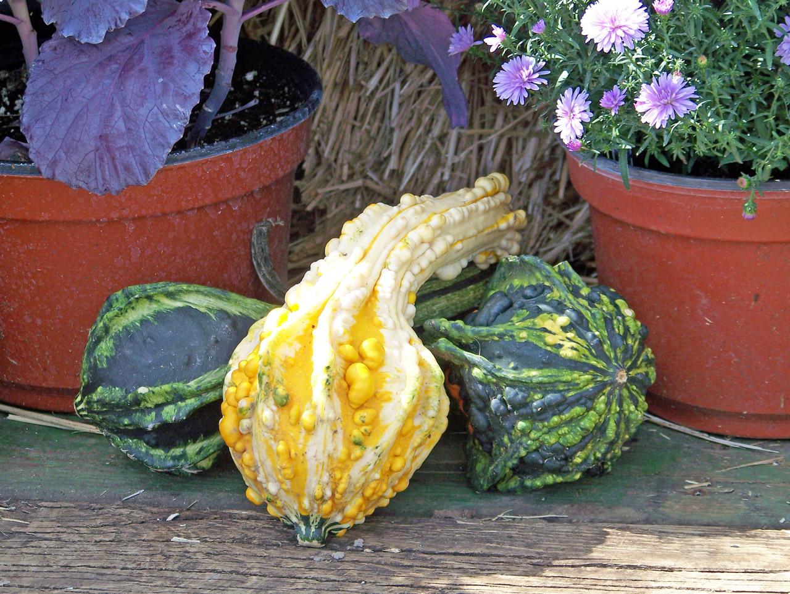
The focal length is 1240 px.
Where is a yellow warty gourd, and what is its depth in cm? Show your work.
Pixel: (355, 362)
Opposite edges: (270, 511), (494, 173)
Apparent size = sqrt((494 - 270)^2 + (511 - 173)^2) = 405 px
Actual size: about 20.7 cm
Depth = focal length * actual size / apparent size = 1240 * 20.7 / 405 = 63.4 cm
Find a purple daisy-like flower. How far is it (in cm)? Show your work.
Pixel: (665, 99)
Opposite edges: (638, 112), (695, 87)
Apparent size = sqrt((695 - 638)^2 + (112 - 87)^2) = 62 px
Actual size: about 3.0 cm
Depth = focal length * actual size / apparent size = 1240 * 3.0 / 62 = 60.0 cm
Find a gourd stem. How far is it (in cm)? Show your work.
Pixel: (266, 259)
Opposite edges: (258, 223), (278, 300)
Apparent size = sqrt((278 - 258)^2 + (300 - 223)^2) = 80 px
Actual size: about 4.9 cm
Depth = focal length * actual size / apparent size = 1240 * 4.9 / 80 = 76.0 cm
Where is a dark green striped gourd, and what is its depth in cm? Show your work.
Pixel: (191, 364)
Opposite edges: (78, 399), (488, 272)
Apparent size = sqrt((488 - 78)^2 + (399 - 272)^2) = 429 px
Actual size: about 23.2 cm
Depth = focal length * actual size / apparent size = 1240 * 23.2 / 429 = 67.1 cm
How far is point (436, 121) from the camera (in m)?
0.884
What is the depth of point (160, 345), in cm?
66.5
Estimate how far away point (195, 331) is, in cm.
67.2
